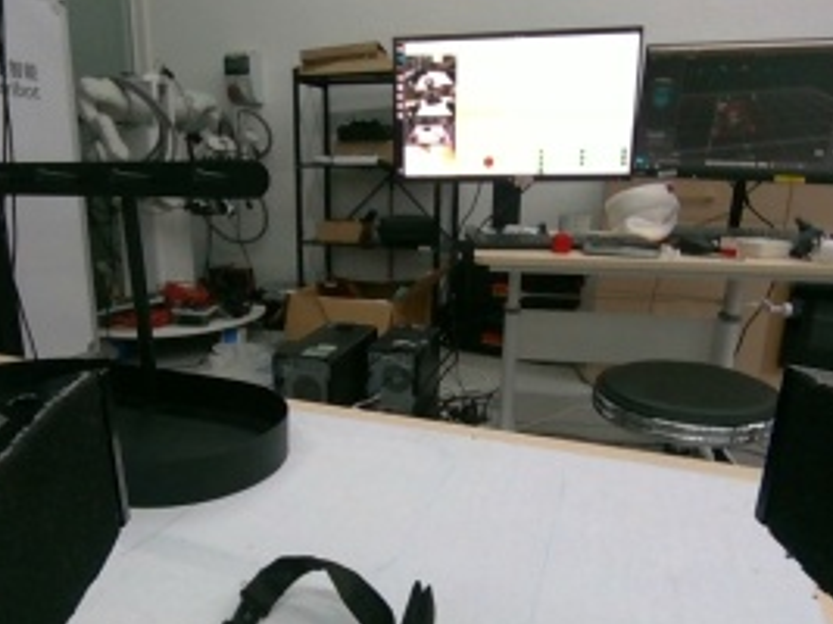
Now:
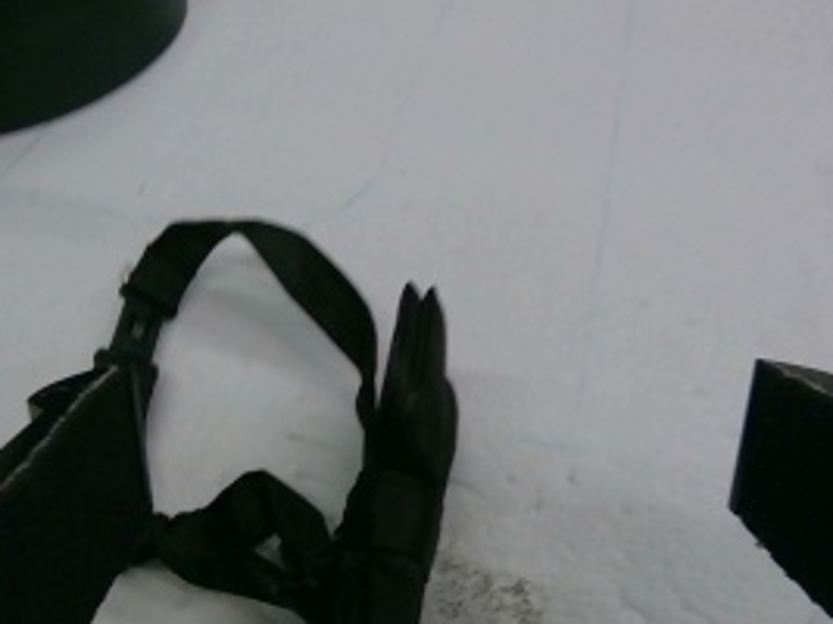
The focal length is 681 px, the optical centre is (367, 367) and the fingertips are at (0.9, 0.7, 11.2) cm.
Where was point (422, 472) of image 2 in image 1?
out of view
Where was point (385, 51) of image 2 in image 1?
[410, 490]
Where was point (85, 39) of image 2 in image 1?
[232, 460]
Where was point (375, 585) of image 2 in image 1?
out of view
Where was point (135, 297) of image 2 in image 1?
[247, 598]
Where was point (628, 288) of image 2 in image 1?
out of view
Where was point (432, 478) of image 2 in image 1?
out of view
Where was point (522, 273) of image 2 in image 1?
[485, 616]
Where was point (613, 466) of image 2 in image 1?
out of view
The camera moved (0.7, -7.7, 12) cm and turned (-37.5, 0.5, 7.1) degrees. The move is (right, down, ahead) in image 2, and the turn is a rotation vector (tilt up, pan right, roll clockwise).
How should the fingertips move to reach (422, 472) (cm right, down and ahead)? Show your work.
In image 1: out of view, so can't triangulate
Estimated depth ≈ 14.4 cm
Right of the camera = (x − centre x) × depth / focal length = (422 − 367) × 14.4 / 681 = 1.2 cm
Down from the camera = (y − centre y) × depth / focal length = (472 − 367) × 14.4 / 681 = 2.2 cm
Offset = (right, down, depth) − fingertips = (1.2, 2.2, 14.4) − (0.9, 0.7, 11.2) = (0.3, 1.5, 3.2) cm
If I closed now, would that point be between the fingertips? no
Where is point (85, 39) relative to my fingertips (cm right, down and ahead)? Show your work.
In image 1: (232, 460)
Lens distortion: small
Without the rotation = (232, 460) rotated by (37.5, -0.5, -7.1) degrees = (191, 0)
Shift in x = 191 − 85 = 106 px
Pixels from centre = 191 − 367 = -176 px
Depth = (focal length × move right − pixels from centre × move ahead) / shift = (681 × 0.7 − (-176) × 12) / 106 = (476.7 − (-2112)) / 106 = 2588.7 / 106 = 24.4 cm
Right of the camera ≈ -10.2 cm
Down from the camera ≈ -11.9 cm
Offset = (right, down, depth) − fingertips = (-10.2, -11.9, 24.4) − (0.9, 0.7, 11.2) = (-11.1, -12.6, 13.2) cm
If I closed now, would that point be between the fingertips? no
